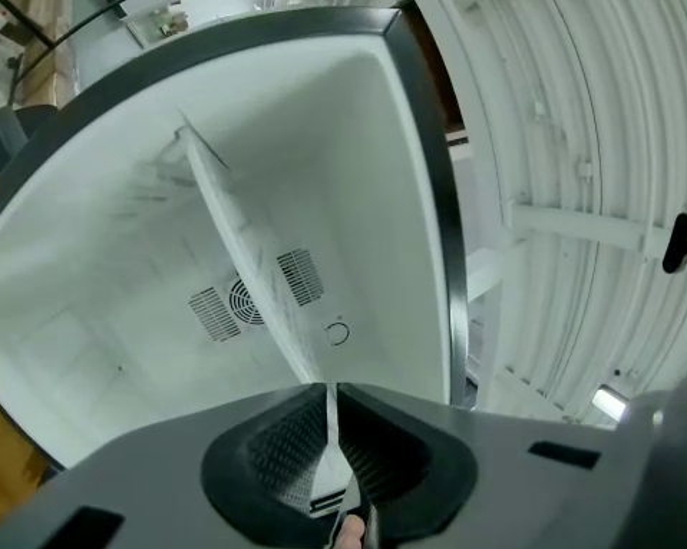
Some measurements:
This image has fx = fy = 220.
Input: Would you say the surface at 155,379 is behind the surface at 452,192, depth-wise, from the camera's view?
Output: yes
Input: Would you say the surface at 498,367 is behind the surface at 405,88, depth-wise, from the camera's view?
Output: yes
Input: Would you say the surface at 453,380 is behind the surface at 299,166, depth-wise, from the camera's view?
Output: no
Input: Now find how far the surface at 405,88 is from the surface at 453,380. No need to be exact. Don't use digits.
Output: nine inches
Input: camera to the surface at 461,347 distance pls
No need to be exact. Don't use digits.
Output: six inches
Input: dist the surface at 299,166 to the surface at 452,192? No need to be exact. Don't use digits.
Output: eight inches
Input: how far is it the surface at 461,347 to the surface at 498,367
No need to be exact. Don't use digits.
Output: one hundred six inches
